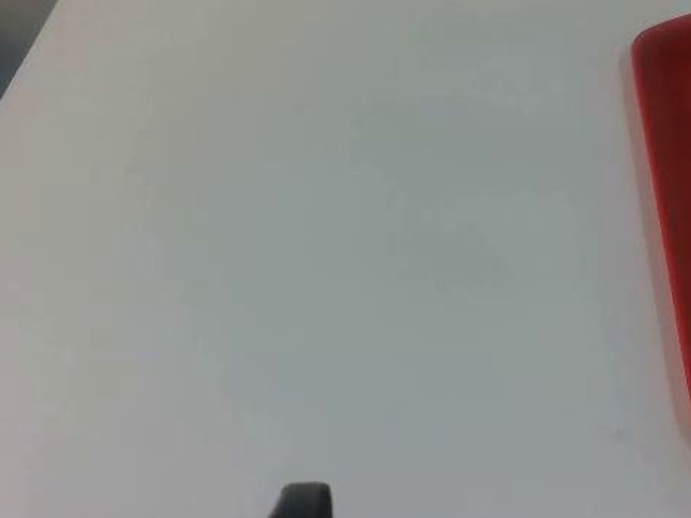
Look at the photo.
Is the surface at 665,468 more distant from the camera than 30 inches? No.
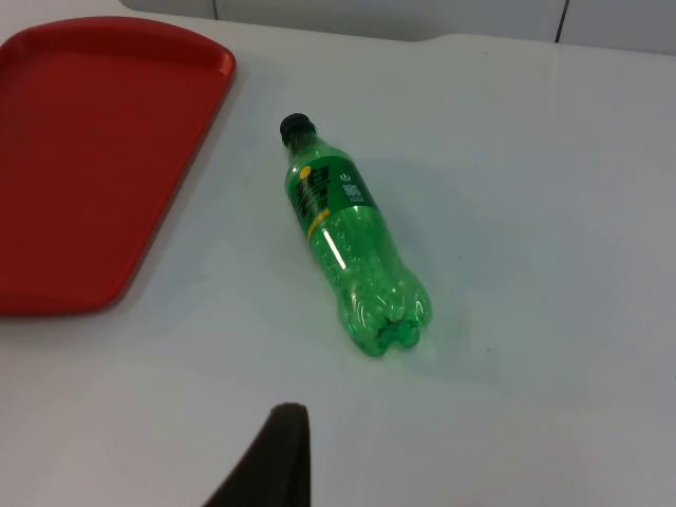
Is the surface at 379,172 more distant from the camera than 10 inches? Yes.
